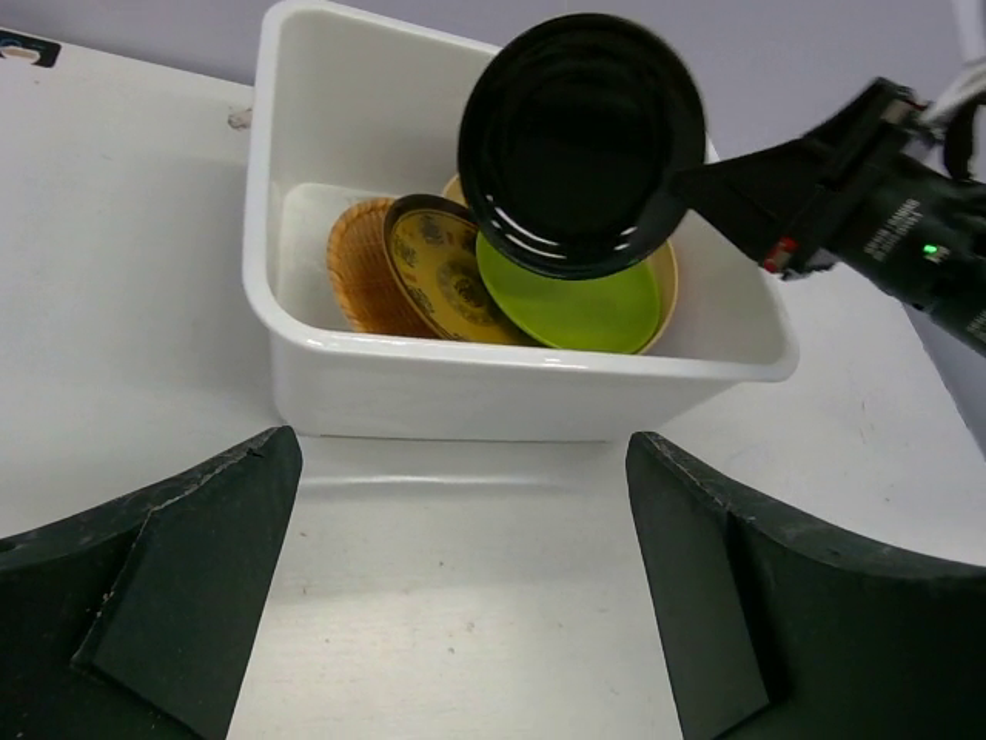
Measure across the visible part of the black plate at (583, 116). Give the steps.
Physical size: about 13.0 cm
Opposite edges: (467, 105), (670, 178)
Size in pixels = sqrt((670 - 467)^2 + (178 - 105)^2) = 216 px
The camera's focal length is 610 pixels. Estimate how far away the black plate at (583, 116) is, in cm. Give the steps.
Depth = focal length * physical size / size in pixels = 610 * 13.0 / 216 = 36.7 cm
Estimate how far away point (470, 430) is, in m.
0.431
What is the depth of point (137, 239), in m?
0.454
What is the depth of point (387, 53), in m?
0.430
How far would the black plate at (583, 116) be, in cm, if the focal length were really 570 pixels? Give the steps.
Depth = focal length * physical size / size in pixels = 570 * 13.0 / 216 = 34.3 cm
